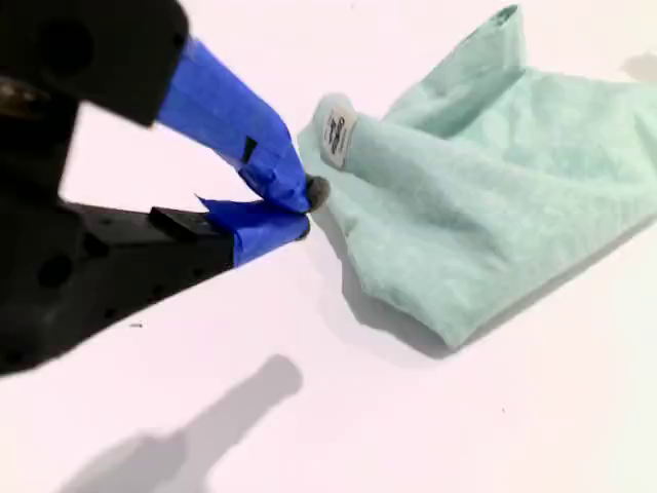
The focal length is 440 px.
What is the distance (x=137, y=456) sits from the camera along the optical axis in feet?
0.51

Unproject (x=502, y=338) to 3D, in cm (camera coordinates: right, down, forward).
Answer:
(5.4, 4.0, 15.9)

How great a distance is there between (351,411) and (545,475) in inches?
2.34

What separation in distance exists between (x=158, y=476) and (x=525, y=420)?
118mm

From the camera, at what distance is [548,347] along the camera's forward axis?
15.2 cm

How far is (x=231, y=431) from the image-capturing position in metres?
0.15

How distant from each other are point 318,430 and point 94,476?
7.8 centimetres

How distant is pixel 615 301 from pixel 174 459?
0.538 ft

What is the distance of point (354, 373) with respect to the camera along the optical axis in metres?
0.16

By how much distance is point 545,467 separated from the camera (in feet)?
0.41

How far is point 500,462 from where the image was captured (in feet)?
0.42

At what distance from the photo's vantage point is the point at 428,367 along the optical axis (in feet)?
0.51

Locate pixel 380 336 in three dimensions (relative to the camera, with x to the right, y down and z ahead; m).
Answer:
(0.011, 0.042, 0.172)

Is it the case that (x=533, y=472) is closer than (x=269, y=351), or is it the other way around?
(x=533, y=472)

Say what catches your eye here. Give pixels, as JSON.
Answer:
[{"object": "t-shirt", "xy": [482, 176]}, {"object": "white label", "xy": [336, 138]}]

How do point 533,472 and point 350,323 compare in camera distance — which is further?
point 350,323

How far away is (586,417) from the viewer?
0.431 feet
